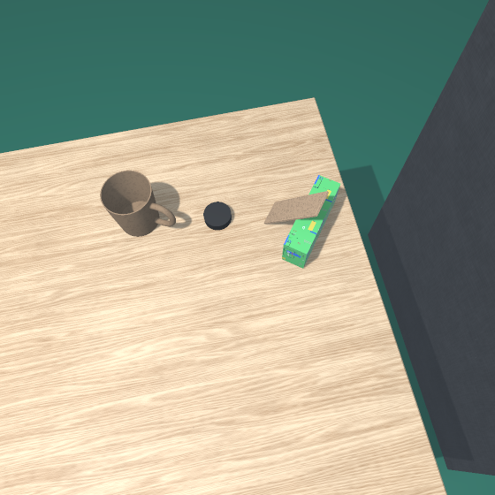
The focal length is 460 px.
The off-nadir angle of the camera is 23°.
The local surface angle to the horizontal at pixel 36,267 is 0°.
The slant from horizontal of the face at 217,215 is 0°.
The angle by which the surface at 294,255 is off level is 90°.
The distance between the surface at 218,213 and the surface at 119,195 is 6.5 inches.
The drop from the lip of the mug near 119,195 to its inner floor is 3.4 inches.
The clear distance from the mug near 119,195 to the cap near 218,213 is 2.0 inches.
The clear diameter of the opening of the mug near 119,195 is 3.0 inches.
